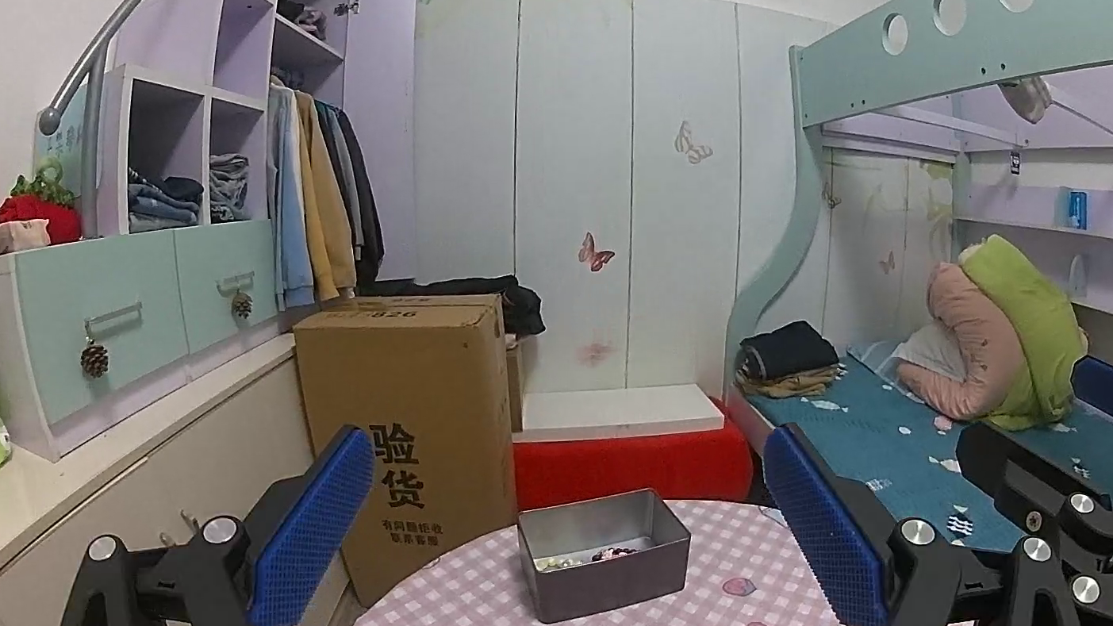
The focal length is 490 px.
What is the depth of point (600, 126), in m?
1.635
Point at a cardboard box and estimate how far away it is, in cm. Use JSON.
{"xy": [418, 374], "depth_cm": 98.0}
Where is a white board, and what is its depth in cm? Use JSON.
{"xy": [577, 34], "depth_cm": 157.2}
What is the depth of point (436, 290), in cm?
150.9
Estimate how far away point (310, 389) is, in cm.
98.4
